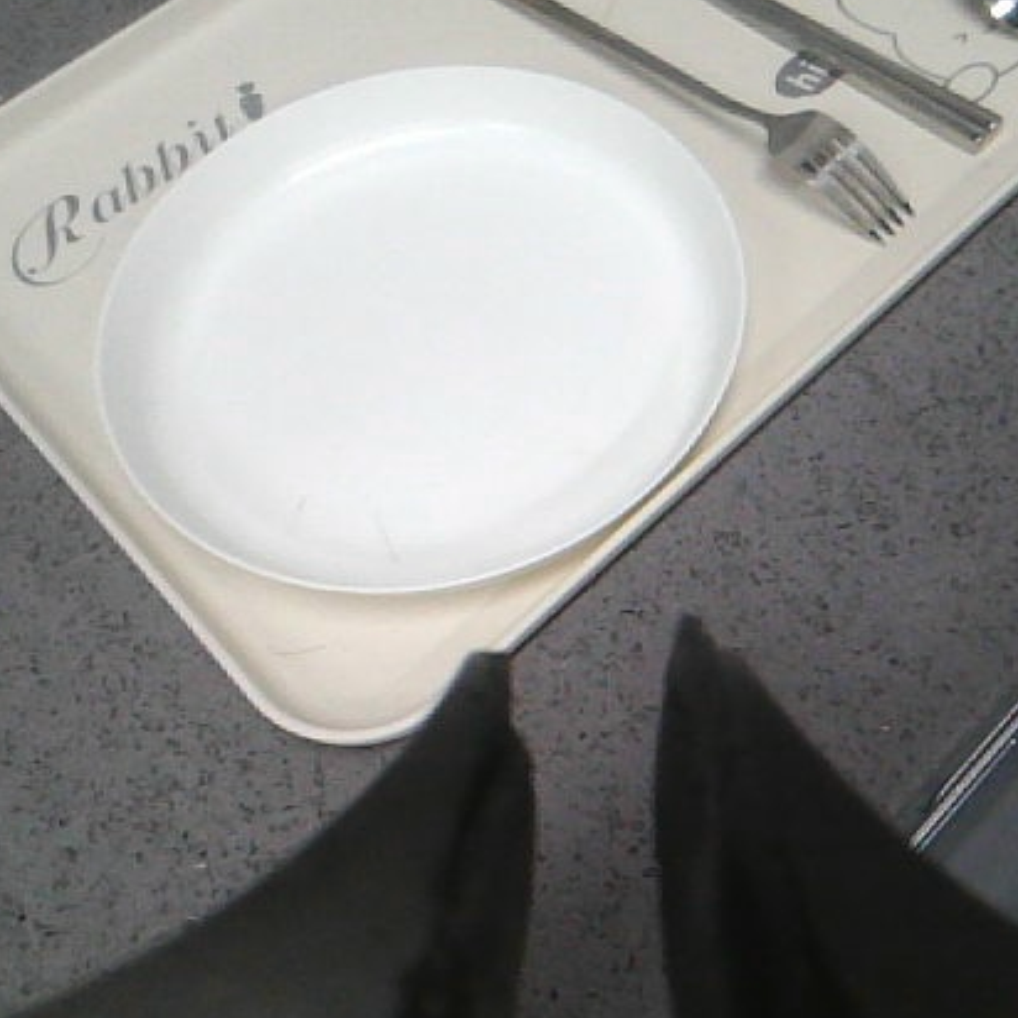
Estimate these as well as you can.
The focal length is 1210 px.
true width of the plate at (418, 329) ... 18.3 cm
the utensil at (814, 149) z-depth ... 36.3 cm
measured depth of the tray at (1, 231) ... 39.4 cm
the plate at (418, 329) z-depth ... 35.8 cm
